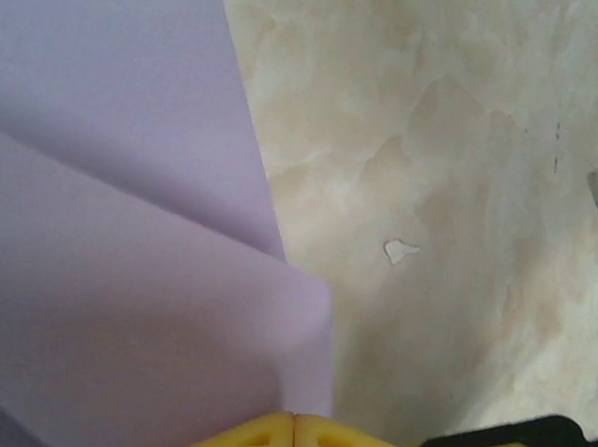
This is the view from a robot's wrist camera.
Query: please estimate depth for point (572, 409)
(Unit: inches) Round it. Just the number.
Result: 10
Query: For point (225, 50) and point (5, 57), how much farther from the camera is the first in inches? Round it. Just the number.
Result: 1
Query: Is point (127, 340) at less than 6 inches from the camera?
Result: yes
Query: Determine the distance from point (56, 311) to point (572, 409). (Unit: inches) Round it. Just the number.
Result: 10
Query: What is the true 3D distance from point (5, 57) to point (379, 334) in inches? Round it. Just the number.
Result: 4
Query: Nearer to camera: point (202, 139), or point (379, 334)?
Result: point (202, 139)
Query: Tell me the distance from the viewpoint to point (56, 311). (Unit: inches) Round it. Just the number.
Result: 3
